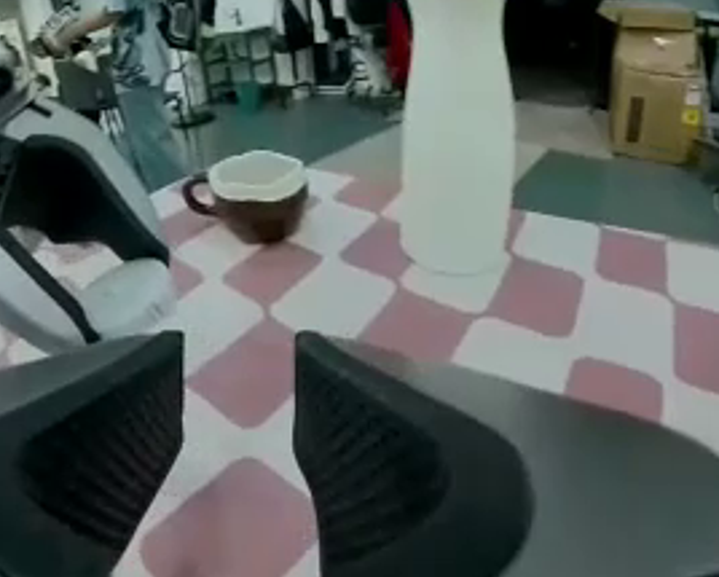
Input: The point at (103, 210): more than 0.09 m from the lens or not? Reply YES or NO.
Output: YES
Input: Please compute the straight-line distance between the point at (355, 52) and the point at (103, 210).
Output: About 3.0 m apart.
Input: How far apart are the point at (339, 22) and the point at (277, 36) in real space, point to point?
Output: Around 0.7 m, point to point.
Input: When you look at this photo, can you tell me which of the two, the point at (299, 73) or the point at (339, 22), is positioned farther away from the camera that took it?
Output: The point at (299, 73) lies farther out.
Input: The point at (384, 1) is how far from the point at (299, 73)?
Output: Around 1.1 m, point to point.
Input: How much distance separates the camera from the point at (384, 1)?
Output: Maybe 2.4 m.
